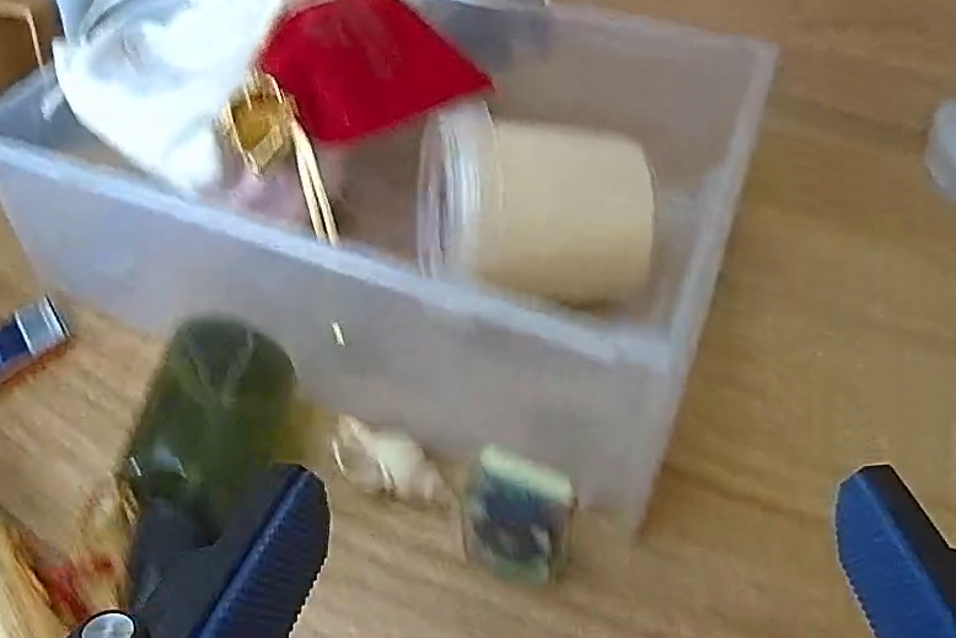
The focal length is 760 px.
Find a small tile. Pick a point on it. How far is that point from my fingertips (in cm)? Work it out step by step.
Where the fingertips would meet: pixel (586, 491), depth ≈ 12.9 cm
Small tile: pixel (519, 516), depth ≈ 17.5 cm
Forward = object depth − fingertip depth = 17.5 − 12.9 = 4.6 cm
Right of the fingertips ≈ -1.6 cm
Down from the fingertips ≈ 2.0 cm
Distance = √(forward² + right² + down²) = √(4.6² + (-1.6)² + 2.0²) = 5.3 cm
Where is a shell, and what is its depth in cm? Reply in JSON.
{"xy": [381, 455], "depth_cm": 20.1}
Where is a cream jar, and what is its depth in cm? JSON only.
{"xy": [553, 215], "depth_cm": 21.8}
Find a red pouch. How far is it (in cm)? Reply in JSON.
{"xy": [369, 62], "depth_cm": 22.1}
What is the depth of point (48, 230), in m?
0.217
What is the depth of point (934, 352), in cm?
26.1
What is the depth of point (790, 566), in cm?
19.7
